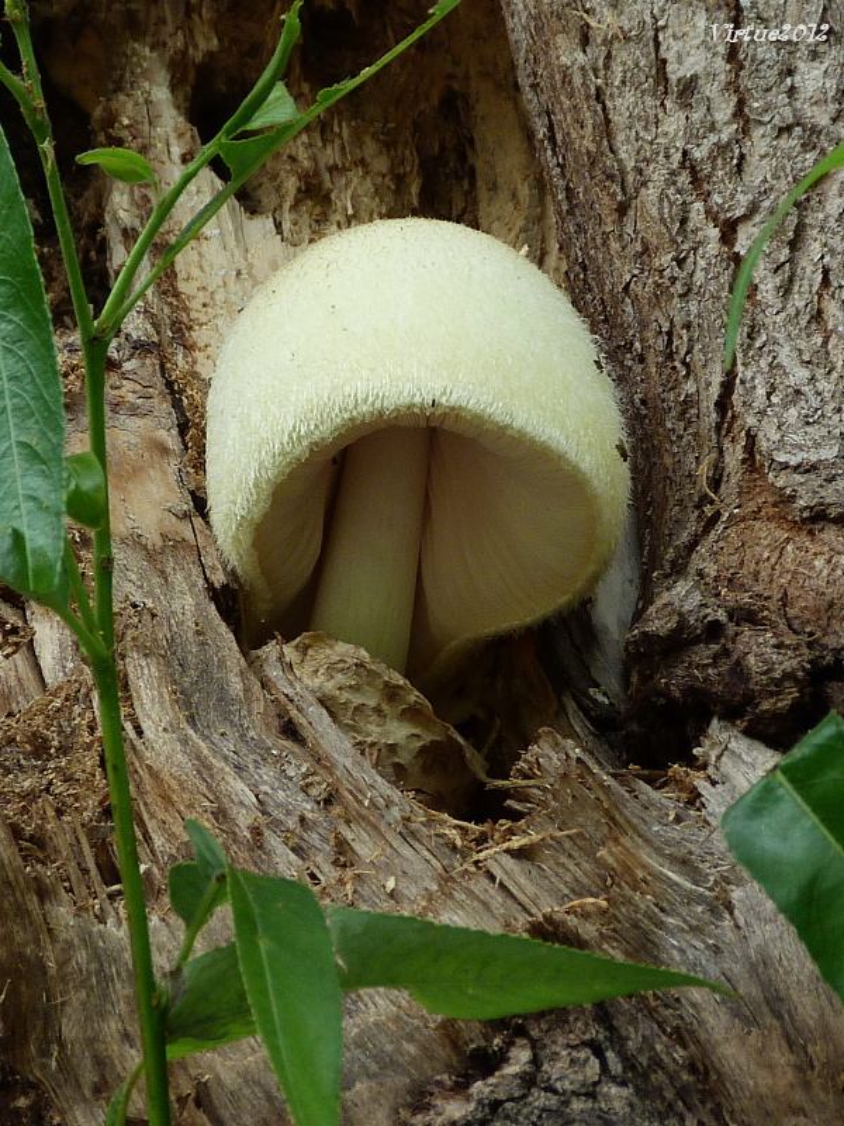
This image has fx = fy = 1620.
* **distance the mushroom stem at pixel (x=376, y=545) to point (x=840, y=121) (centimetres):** 17
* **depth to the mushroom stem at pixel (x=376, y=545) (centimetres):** 45
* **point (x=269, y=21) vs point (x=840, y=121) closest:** point (x=840, y=121)
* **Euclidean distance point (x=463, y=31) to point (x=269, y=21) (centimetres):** 7
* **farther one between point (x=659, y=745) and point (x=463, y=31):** point (x=463, y=31)
